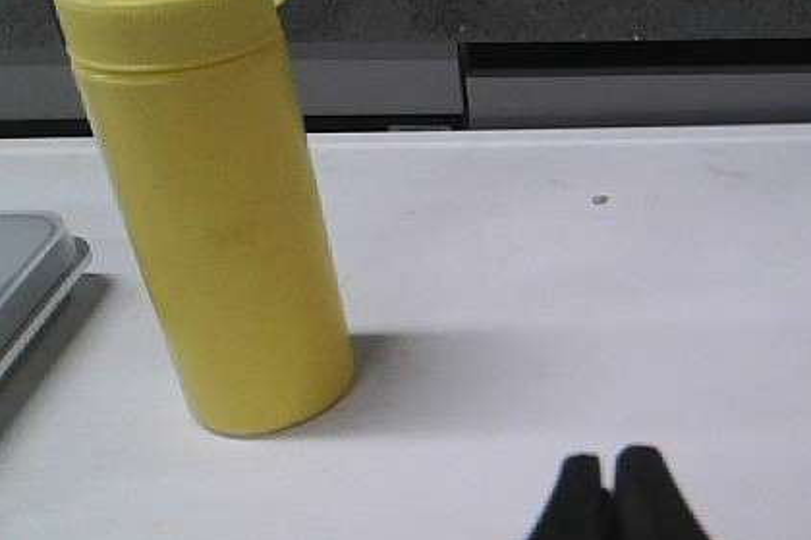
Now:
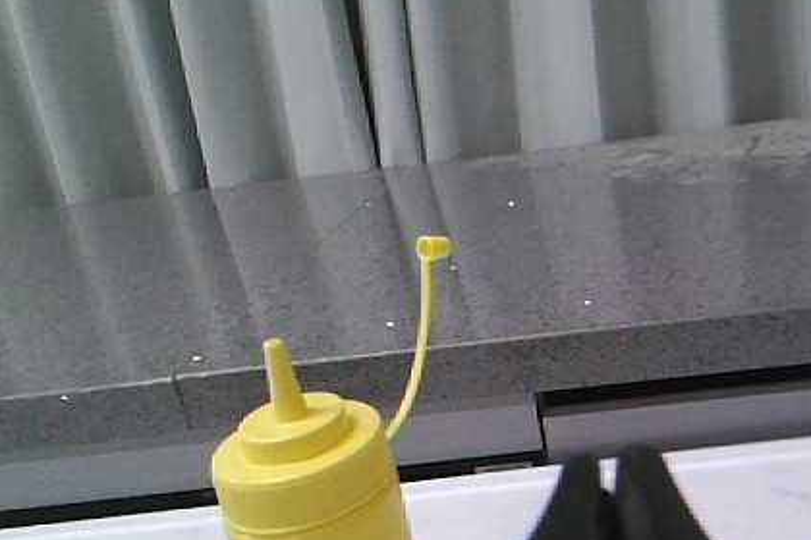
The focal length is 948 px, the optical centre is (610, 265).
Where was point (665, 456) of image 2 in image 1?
[594, 128]
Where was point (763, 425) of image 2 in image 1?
[702, 107]
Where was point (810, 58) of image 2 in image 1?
out of view
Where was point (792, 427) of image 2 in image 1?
[732, 112]
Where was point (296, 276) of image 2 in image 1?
out of view
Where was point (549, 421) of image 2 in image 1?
[472, 82]
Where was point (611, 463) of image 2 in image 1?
[536, 131]
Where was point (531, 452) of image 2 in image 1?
[451, 115]
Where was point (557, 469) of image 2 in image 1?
[477, 133]
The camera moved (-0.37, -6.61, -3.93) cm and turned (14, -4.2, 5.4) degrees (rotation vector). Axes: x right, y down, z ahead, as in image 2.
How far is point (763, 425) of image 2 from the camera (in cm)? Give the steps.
In image 1: (702, 107)
Lens distortion: small
With the camera's turn undone = (702, 107) rotated by (-14, 4.2, -5.4) degrees = (767, 328)
Disparity in y = 328 - 425 = -97 px
Pixels from centre = 328 - 265 = 63 px
Depth = (focal length * move down - pixels from centre * move ahead) / disparity = (948 * (-6.61) - 63 * (-3.93)) / (-97) = (-6266.28 - (-247.59)) / (-97) = -6018.69 / (-97) = 62.0 cm
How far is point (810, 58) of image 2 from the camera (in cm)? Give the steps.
In image 1: out of view, so can't triangulate
Depth by eye ≈ 115.7 cm
